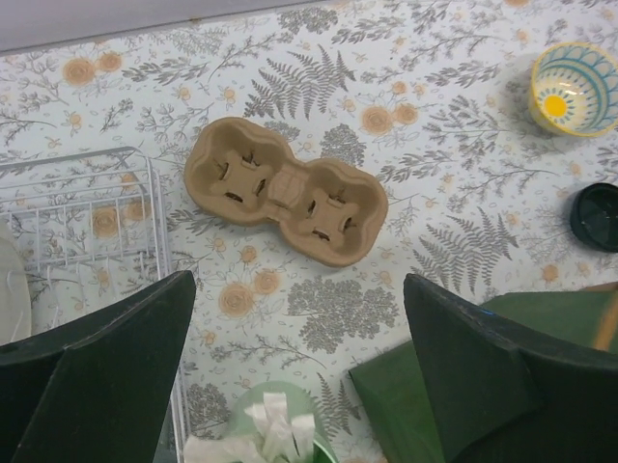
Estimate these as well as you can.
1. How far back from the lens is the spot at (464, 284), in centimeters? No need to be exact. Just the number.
46
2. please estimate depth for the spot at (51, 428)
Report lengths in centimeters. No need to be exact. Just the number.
7
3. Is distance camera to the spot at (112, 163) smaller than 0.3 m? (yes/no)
no
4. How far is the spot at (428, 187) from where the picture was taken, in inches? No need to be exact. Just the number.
19
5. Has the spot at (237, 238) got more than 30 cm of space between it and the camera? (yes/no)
yes
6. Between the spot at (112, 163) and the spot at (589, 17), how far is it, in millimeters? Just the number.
687
